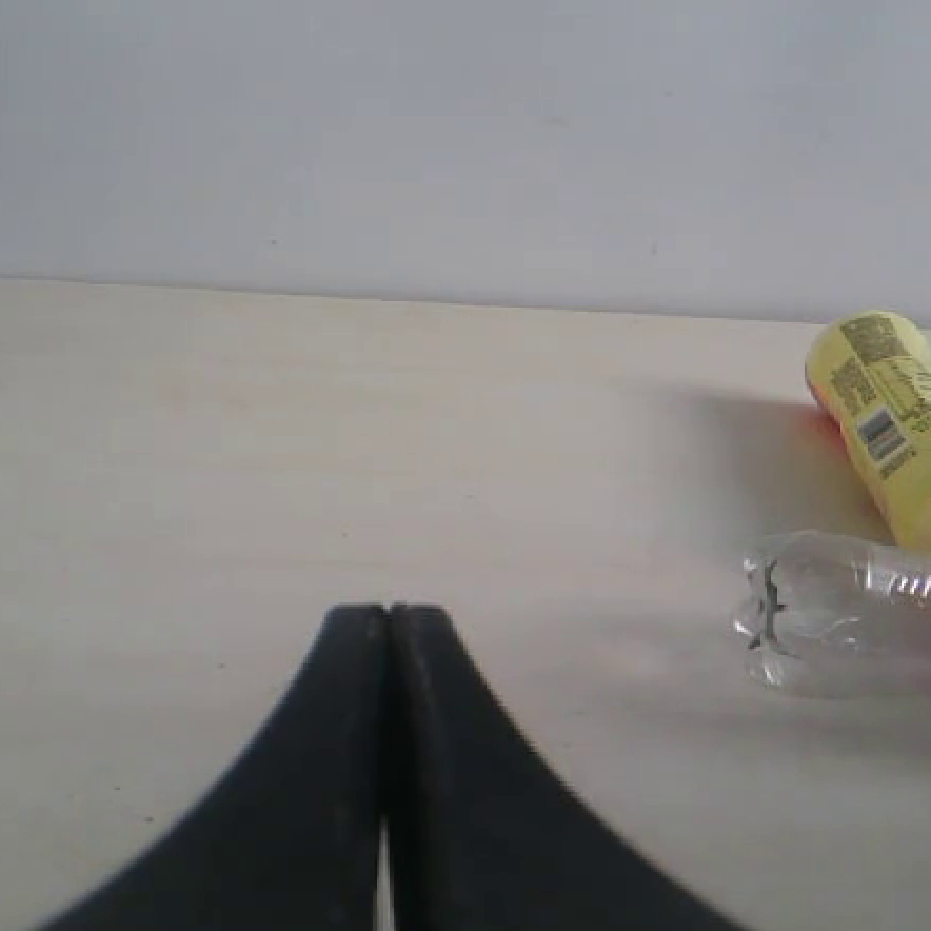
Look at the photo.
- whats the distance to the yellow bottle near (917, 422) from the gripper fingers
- Approximately 445 millimeters.
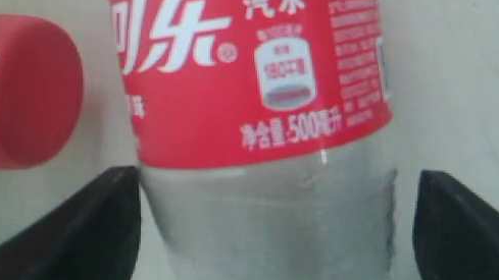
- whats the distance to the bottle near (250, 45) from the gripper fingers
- Approximately 50 millimeters.
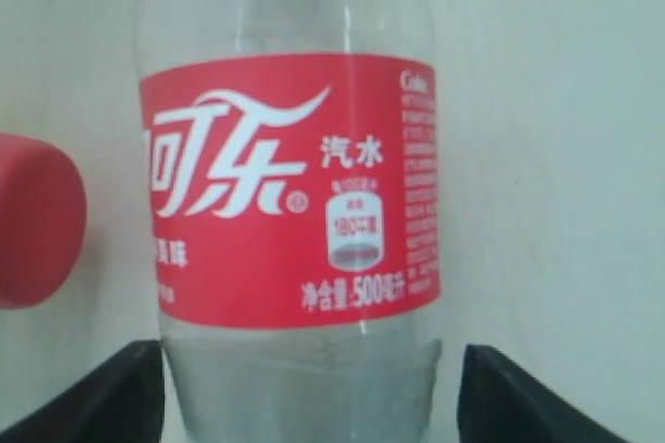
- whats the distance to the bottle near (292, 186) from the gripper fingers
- Approximately 52 millimeters.
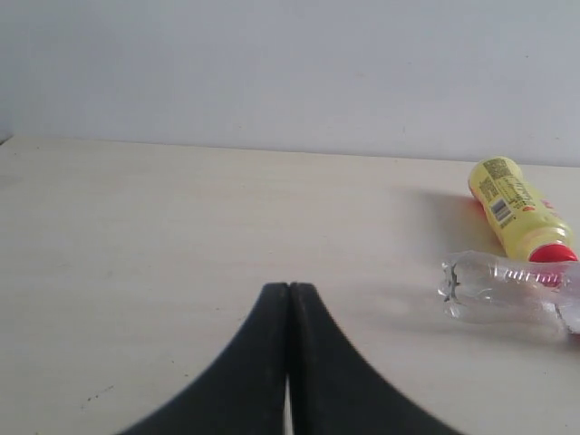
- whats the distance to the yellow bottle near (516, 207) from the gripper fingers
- Approximately 441 millimeters.
